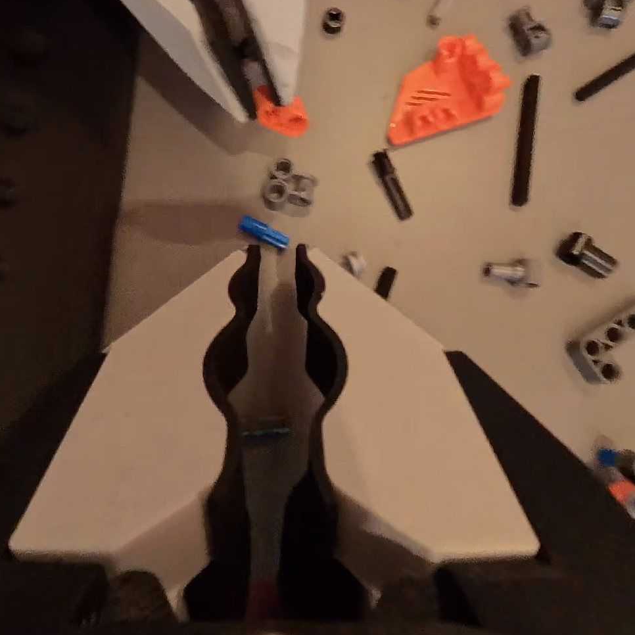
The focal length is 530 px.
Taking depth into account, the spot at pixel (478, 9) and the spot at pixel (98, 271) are 6 inches apart.
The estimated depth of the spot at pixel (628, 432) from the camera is 7 inches.
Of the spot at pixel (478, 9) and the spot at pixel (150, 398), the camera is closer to the spot at pixel (150, 398).
